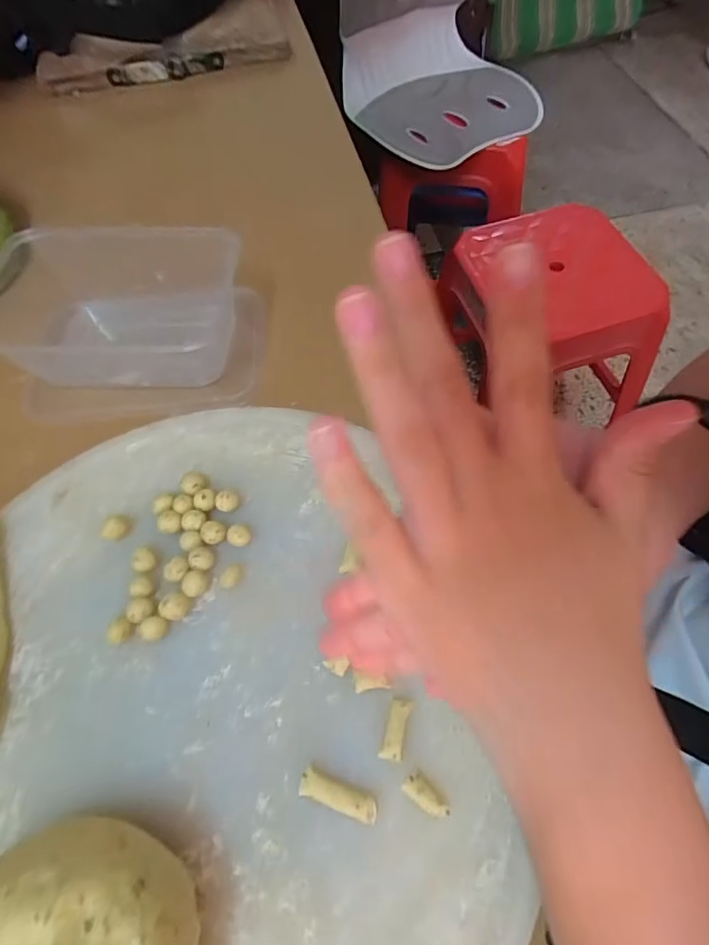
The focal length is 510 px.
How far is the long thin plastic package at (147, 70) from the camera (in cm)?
60.8
